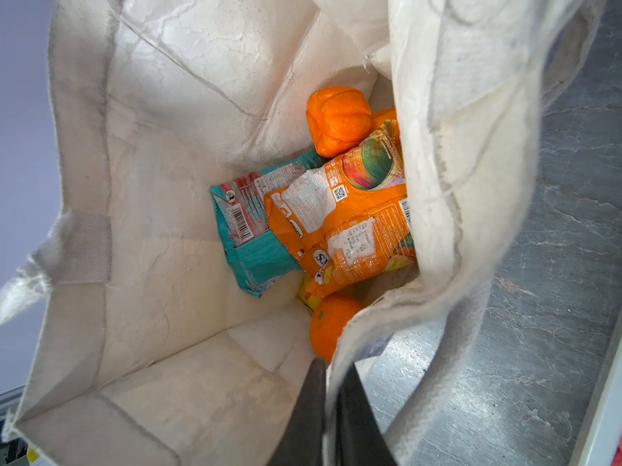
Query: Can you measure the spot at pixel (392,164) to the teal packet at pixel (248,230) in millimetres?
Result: 155 mm or so.
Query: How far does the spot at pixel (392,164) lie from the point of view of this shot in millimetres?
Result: The spot at pixel (392,164) sits about 223 mm away.
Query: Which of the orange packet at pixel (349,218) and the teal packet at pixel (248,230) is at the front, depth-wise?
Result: The orange packet is the nearer one.
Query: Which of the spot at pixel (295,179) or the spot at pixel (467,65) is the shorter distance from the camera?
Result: The spot at pixel (467,65), it seems.
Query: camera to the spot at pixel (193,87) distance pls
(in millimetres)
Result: Somewhere near 206 mm.
